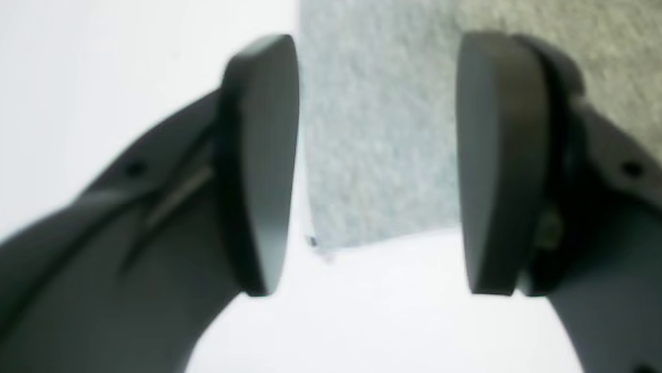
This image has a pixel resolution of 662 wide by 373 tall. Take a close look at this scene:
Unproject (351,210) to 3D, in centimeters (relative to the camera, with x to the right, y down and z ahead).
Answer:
(0.8, 0.9, 23.6)

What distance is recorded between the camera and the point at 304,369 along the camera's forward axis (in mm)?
225

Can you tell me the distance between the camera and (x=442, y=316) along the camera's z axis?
21.2cm

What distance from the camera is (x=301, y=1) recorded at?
0.909ft

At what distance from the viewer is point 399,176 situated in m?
0.233

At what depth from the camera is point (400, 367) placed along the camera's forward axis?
0.213 m

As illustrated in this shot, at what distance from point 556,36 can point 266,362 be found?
0.163m

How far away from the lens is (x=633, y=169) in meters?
0.080

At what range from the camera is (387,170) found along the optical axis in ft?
0.773

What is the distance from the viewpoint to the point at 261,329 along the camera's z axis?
0.236 metres

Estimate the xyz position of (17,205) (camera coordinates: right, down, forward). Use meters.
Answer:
(-0.144, 0.007, 0.302)

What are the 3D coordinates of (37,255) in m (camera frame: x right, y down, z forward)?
(-0.031, 0.007, 0.071)

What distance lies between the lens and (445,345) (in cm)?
20.9

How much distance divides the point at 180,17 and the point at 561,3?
181 mm

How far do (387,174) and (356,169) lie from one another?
13 millimetres
